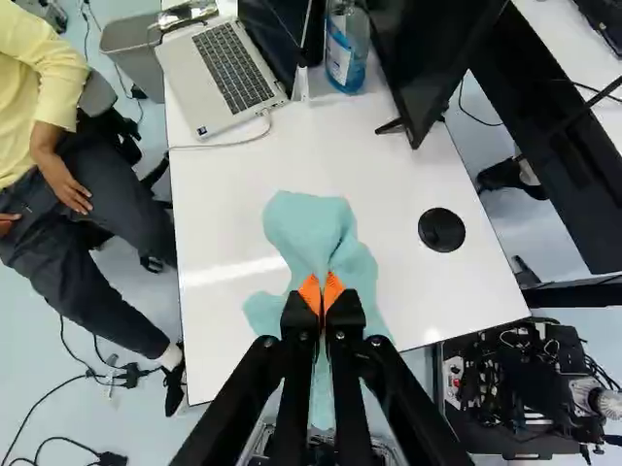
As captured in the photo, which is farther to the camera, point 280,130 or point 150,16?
point 150,16

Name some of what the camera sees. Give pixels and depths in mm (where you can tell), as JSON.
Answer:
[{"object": "laptop", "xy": [179, 82], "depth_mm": 524}, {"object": "towel", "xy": [300, 223]}, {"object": "white tabletop", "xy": [220, 331], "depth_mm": 401}]

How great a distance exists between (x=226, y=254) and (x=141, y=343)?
0.797 meters

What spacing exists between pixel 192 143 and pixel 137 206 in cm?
33.0

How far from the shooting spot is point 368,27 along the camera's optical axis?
0.428 m

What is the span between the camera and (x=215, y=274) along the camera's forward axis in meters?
0.425

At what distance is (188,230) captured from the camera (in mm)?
443

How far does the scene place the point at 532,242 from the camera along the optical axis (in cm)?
123.6

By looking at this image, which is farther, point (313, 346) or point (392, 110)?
point (392, 110)

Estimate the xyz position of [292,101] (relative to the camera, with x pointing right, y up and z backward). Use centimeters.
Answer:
(-6.4, 32.0, -52.4)

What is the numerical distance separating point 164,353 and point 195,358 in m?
0.824

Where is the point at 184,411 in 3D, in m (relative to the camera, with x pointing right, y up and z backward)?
(-0.603, -0.750, -1.013)

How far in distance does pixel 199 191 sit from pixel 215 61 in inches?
13.08

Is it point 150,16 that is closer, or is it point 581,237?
point 581,237

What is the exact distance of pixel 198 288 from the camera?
417 mm

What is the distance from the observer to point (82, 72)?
1.945 feet

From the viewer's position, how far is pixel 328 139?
49.8 cm

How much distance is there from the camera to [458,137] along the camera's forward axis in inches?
54.43
